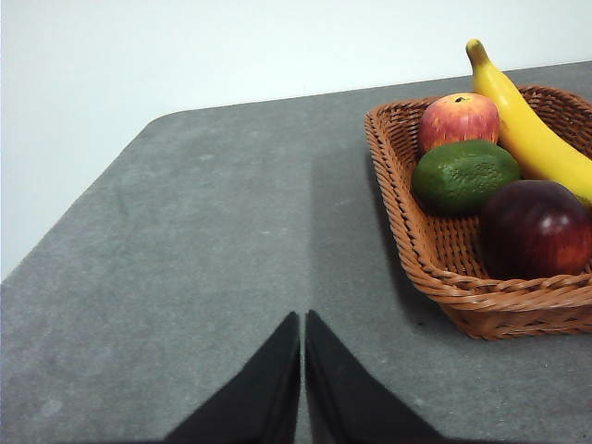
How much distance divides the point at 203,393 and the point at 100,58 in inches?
24.71

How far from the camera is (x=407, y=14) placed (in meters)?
0.645

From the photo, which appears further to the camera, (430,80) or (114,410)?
(430,80)

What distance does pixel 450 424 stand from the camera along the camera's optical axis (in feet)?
0.689

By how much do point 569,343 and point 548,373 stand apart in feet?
0.088

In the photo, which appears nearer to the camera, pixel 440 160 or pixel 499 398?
pixel 499 398

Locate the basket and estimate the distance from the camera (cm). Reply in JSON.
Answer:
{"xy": [435, 268], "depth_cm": 21.4}

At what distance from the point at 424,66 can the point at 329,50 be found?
156mm

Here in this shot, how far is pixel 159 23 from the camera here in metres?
0.653

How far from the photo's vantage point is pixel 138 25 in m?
0.654

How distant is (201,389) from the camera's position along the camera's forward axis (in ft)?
0.804

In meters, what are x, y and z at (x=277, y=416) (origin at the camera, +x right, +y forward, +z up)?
(-0.005, 0.083, -0.038)

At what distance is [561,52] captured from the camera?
26.64 inches

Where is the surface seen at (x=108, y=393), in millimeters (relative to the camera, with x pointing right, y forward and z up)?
(-115, 250, -101)

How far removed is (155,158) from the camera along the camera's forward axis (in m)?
0.561

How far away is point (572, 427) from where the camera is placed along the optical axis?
20.1 cm

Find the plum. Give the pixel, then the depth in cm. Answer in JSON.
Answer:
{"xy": [536, 230], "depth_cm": 23.6}

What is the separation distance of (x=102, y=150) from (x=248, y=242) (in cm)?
52.1

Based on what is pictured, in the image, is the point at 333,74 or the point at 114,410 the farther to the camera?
the point at 333,74
